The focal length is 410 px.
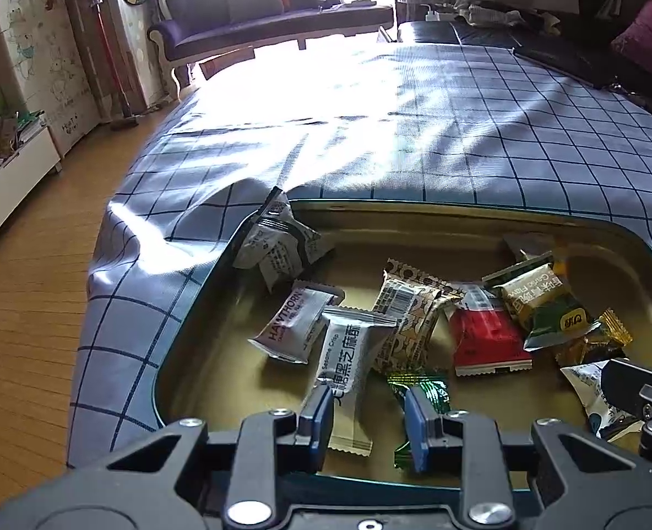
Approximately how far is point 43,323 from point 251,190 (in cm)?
125.9

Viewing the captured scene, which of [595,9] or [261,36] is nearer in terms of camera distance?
[595,9]

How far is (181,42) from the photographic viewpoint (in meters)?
2.37

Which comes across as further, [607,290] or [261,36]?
[261,36]

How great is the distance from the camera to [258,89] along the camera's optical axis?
53.8cm

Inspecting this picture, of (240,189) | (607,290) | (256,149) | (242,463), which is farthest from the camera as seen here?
(256,149)

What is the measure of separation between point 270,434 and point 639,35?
222.4 cm

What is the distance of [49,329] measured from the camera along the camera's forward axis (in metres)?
1.15

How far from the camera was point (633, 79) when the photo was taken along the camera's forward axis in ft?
3.81

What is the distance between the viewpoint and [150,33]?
2.31 meters

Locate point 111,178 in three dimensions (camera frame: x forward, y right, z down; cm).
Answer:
(186.6, -109.7, -45.1)

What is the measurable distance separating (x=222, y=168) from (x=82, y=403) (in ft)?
0.86

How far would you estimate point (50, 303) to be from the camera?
49.04 inches

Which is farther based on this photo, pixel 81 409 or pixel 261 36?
pixel 261 36

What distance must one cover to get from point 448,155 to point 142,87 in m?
2.69

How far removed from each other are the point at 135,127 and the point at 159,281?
2541 mm

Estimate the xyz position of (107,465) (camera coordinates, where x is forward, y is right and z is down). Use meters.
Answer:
(0.069, -0.047, 0.040)

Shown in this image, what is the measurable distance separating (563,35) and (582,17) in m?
0.34

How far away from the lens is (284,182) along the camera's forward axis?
358 mm

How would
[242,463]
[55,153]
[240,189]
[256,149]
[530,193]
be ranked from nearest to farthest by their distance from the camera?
[242,463] → [530,193] → [240,189] → [256,149] → [55,153]

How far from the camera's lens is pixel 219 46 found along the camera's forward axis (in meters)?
2.41

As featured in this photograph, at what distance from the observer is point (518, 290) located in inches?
9.18

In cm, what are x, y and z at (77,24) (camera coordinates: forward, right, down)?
(202.6, -169.8, -161.4)
